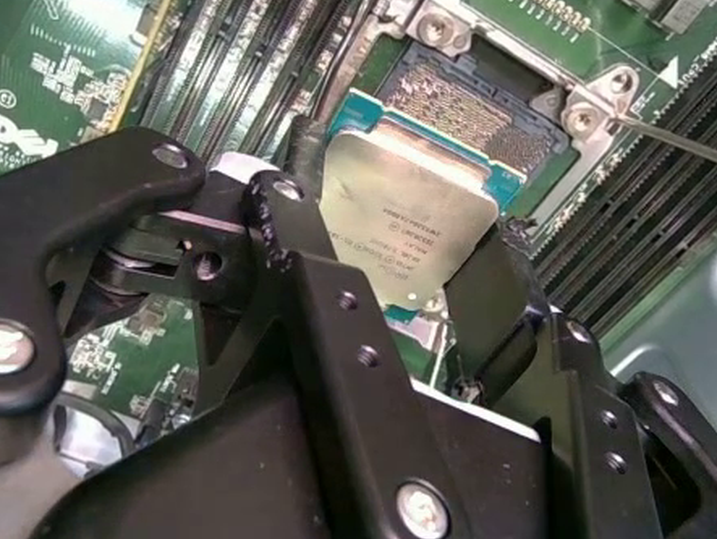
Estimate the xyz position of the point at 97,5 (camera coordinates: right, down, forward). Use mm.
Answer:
(-65, -66, 155)

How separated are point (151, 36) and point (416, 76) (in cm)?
6.8

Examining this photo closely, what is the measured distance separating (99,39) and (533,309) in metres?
0.125

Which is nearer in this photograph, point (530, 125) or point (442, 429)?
point (442, 429)

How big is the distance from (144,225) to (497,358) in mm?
71

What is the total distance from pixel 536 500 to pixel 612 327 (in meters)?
0.144

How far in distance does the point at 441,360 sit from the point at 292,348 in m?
0.141

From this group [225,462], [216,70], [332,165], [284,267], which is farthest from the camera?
[216,70]

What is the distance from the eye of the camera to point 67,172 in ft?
0.287

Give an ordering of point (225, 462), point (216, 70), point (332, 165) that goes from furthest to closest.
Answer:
point (216, 70) → point (332, 165) → point (225, 462)

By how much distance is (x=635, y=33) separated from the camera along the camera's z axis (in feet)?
0.519

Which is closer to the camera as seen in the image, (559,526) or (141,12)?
(559,526)

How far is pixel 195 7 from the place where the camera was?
154mm

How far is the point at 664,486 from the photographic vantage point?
4.15 inches

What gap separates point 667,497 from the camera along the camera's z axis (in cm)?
10.4

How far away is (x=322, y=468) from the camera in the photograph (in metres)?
0.069

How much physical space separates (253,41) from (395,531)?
0.432 ft

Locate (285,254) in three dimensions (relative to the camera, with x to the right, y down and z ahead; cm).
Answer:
(-1.1, -0.2, 9.4)

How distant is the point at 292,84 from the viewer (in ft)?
0.541

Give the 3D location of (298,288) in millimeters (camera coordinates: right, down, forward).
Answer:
(-8, 3, 86)

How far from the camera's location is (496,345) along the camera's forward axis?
0.419 ft

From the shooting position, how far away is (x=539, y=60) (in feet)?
0.520

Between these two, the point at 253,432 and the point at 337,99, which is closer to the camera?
the point at 253,432
